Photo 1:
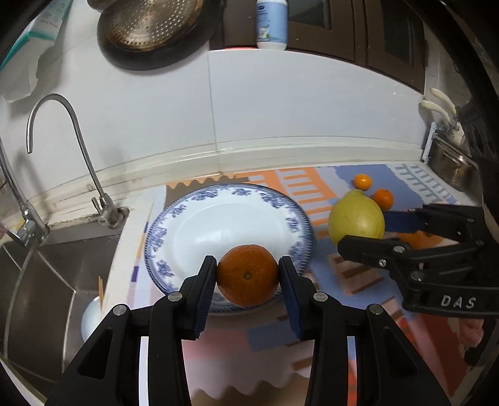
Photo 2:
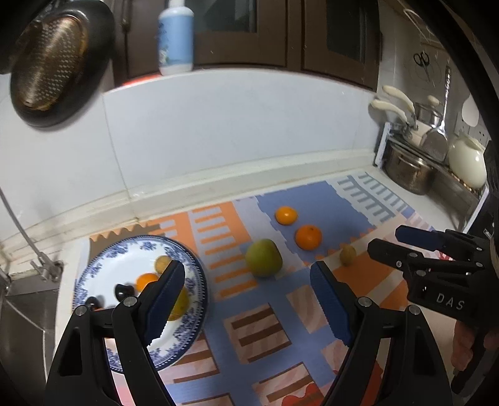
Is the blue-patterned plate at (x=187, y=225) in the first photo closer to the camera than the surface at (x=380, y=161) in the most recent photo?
yes
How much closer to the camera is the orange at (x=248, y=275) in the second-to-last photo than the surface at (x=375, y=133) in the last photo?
38.5 cm
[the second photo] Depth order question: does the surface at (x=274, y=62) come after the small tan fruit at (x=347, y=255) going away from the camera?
yes
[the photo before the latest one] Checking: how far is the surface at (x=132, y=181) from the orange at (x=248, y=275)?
35.6 cm
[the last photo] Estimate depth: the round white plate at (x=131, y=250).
26.5 cm
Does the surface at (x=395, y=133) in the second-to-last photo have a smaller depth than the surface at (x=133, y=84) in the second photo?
no
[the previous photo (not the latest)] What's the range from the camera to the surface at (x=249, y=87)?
29.5 cm
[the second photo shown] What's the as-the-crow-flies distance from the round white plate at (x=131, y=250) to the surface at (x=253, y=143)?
29.8 cm
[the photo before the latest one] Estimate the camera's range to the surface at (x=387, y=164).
41.2 cm
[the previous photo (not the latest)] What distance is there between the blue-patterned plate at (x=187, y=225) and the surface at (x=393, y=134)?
59.7 cm
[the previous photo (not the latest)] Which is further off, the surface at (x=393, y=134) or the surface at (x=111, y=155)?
the surface at (x=393, y=134)
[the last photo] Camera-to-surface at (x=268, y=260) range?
22.6 cm
